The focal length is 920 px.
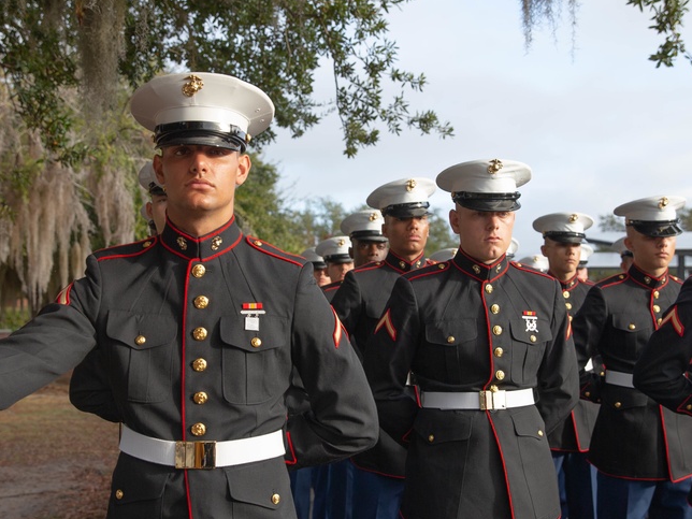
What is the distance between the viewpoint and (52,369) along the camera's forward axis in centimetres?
219

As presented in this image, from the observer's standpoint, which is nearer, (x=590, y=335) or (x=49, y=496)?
(x=590, y=335)

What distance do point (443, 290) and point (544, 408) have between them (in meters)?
0.63

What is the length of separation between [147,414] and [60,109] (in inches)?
228

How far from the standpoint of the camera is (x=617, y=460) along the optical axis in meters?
4.52

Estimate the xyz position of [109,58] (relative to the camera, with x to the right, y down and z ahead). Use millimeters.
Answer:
(-1313, -1113, 5067)

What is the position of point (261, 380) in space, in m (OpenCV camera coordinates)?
(-0.22, 0.32, 2.42)

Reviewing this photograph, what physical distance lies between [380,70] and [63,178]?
8051 mm

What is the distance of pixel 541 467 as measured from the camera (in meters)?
3.52

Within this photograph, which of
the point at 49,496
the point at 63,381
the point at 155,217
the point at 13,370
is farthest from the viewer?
the point at 63,381

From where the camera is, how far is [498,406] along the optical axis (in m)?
3.51

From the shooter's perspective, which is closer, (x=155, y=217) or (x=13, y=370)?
(x=13, y=370)

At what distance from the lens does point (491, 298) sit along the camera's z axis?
365 centimetres

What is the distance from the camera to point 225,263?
2529mm

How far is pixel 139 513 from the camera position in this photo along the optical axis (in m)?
2.33

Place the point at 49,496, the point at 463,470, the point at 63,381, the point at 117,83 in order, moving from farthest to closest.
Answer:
the point at 63,381
the point at 49,496
the point at 117,83
the point at 463,470

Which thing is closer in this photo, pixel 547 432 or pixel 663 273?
pixel 547 432

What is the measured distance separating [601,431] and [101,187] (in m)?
11.6

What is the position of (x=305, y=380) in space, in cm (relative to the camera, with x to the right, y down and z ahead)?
(-11, 33, 251)

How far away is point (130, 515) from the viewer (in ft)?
7.68

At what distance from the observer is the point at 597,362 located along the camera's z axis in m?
5.52

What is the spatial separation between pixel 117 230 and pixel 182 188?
502 inches

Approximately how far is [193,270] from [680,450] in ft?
9.79
